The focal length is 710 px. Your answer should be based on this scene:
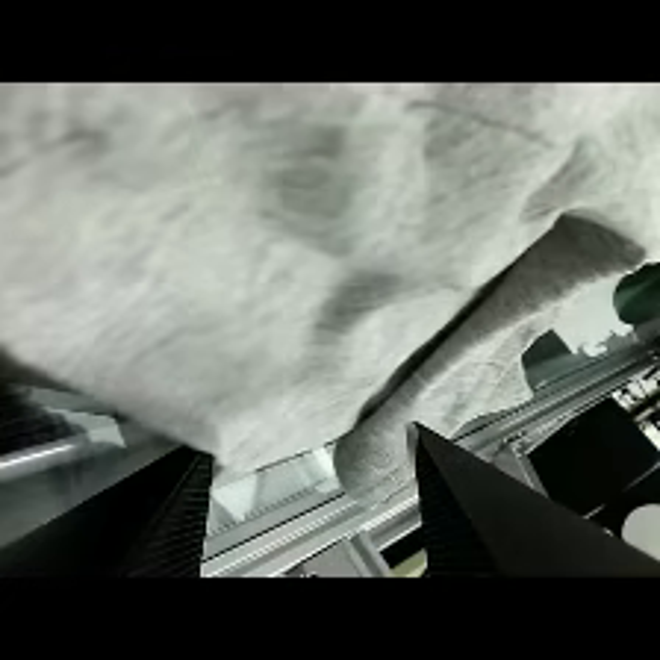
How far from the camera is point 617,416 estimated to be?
62.1cm

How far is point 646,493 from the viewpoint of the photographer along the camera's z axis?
1.963 feet

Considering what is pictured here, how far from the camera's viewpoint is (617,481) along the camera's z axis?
60.8 centimetres

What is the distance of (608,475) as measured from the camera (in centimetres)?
61.2

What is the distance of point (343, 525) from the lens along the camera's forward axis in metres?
0.36

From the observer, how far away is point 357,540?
37.2 centimetres

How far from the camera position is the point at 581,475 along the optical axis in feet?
2.04

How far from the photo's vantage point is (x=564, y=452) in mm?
630

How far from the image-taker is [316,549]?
1.186ft
